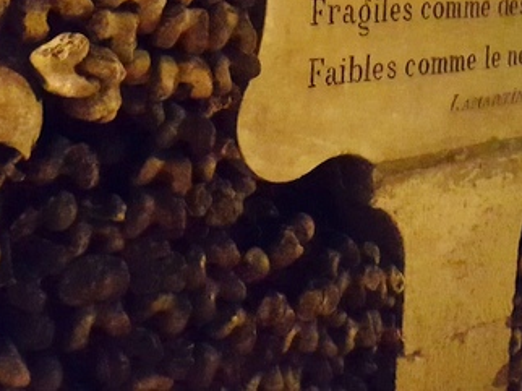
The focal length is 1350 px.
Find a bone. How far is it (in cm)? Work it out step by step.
Location: (64, 65)
Endpoints: (54, 38), (77, 98)
Span in pixels = √((77 − 54)² + (98 − 38)²) = 64 px
Physical span ≈ 5.9 cm
Distance = focal length × physical span ÷ span in pixels = 1350 × 5.9 ÷ 64 = 124.5 cm
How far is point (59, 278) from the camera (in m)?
1.308
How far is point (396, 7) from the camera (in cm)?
157.5
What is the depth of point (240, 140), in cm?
143.1
